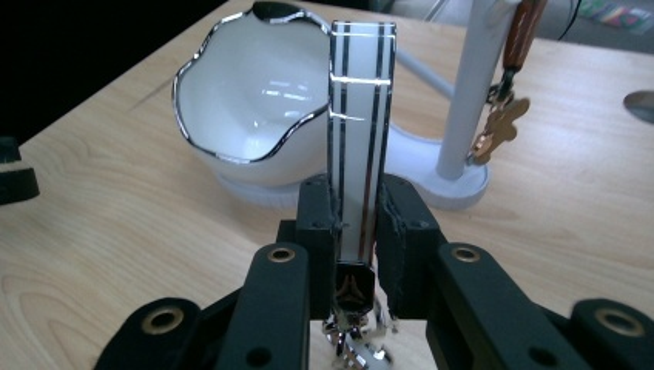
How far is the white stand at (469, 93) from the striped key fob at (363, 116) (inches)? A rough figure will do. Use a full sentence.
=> The estimated distance from the striped key fob at (363, 116) to the white stand at (469, 93) is 5 inches.
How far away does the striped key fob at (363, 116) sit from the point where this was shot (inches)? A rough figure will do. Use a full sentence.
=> Relative to the camera, the striped key fob at (363, 116) sits at a depth of 3 inches.
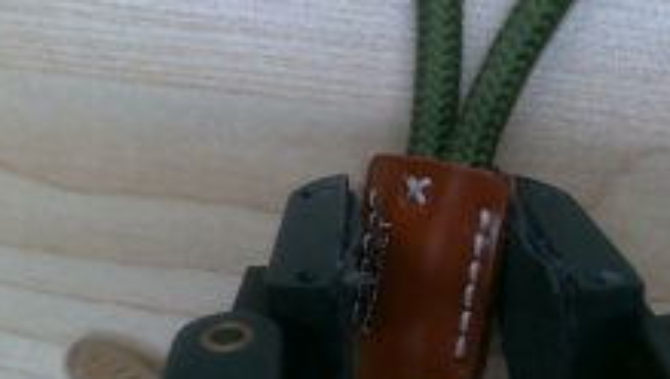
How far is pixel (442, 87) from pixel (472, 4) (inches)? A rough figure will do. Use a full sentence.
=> The estimated distance from pixel (472, 4) to pixel (442, 87) is 1 inch.
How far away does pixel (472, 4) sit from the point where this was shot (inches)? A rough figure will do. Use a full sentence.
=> Relative to the camera, pixel (472, 4) sits at a depth of 4 inches.
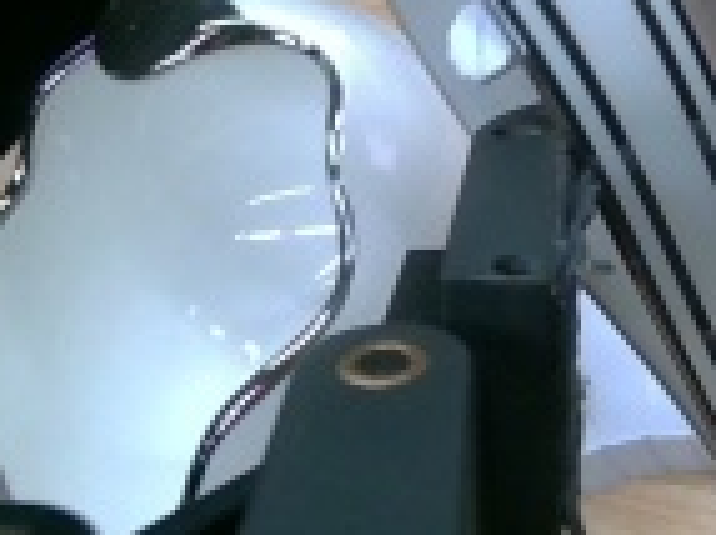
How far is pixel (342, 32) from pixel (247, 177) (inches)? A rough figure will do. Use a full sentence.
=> The estimated distance from pixel (247, 177) to pixel (342, 32) is 3 inches.
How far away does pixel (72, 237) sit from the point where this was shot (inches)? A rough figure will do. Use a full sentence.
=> Relative to the camera, pixel (72, 237) sits at a depth of 12 inches.
